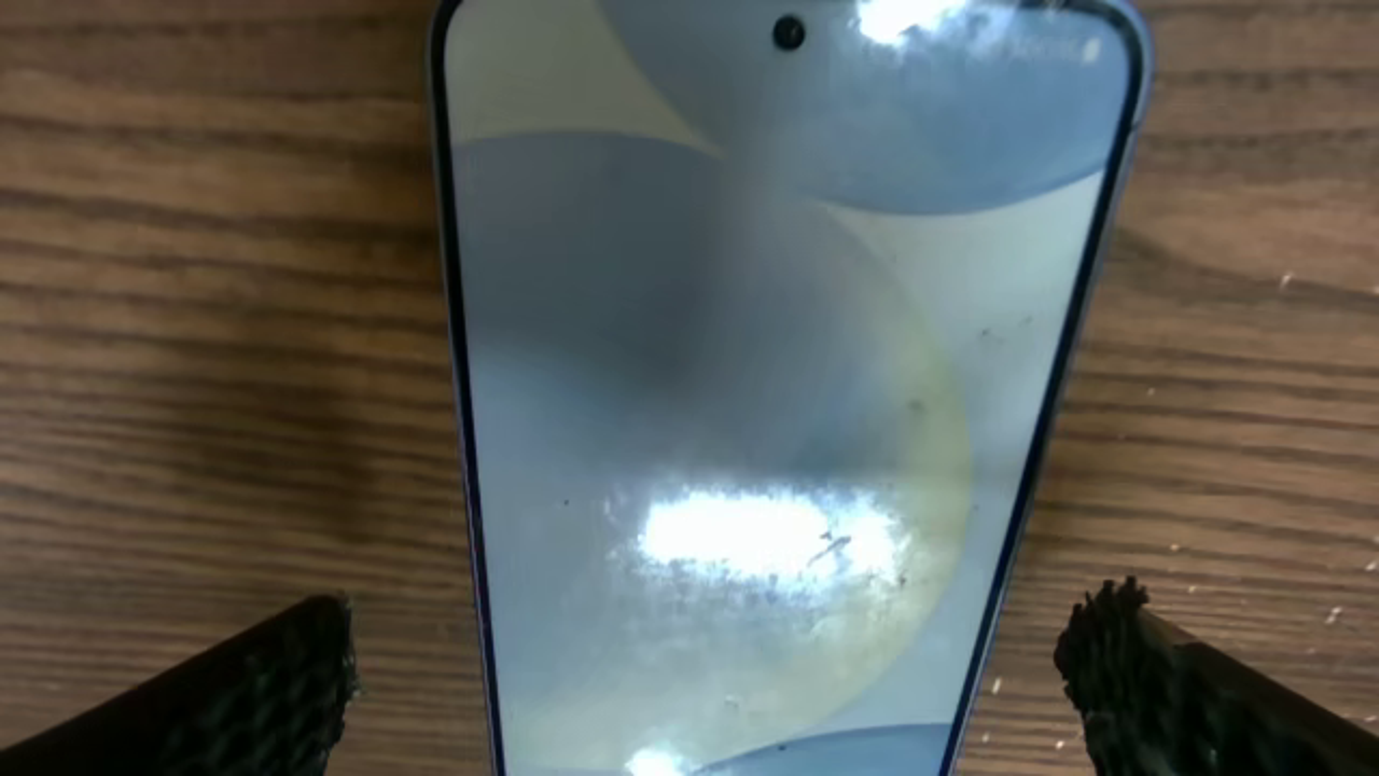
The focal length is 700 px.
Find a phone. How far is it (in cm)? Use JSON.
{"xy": [778, 190], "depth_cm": 8.0}
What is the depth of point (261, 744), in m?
0.067
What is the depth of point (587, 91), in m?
0.076
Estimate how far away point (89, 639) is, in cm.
11.6
